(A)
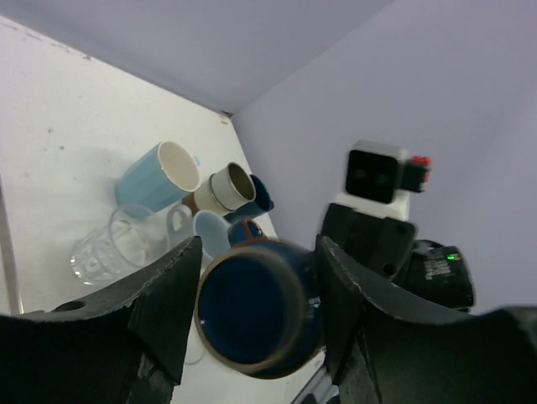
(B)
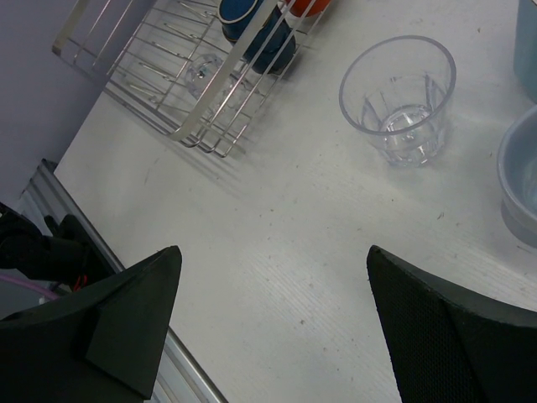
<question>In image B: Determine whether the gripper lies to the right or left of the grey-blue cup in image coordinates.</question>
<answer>left</answer>
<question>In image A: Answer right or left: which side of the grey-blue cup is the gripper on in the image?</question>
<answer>right</answer>
